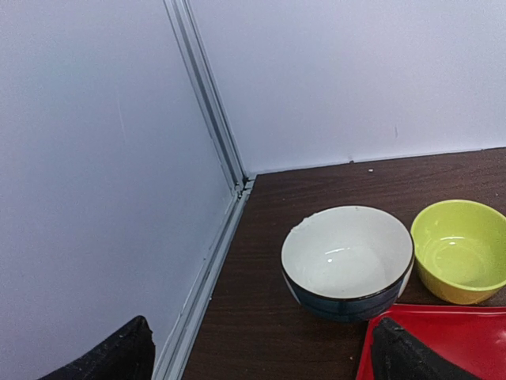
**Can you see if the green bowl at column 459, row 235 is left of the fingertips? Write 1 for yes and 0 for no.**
0

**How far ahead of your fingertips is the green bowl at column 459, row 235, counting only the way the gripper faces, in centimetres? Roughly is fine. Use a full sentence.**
The forward offset of the green bowl at column 459, row 235 from the gripper's fingertips along the gripper's axis is 13 centimetres.

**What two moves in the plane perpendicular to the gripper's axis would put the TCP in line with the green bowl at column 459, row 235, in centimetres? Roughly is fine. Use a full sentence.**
The gripper should go 22 centimetres to the right and 5 centimetres down.

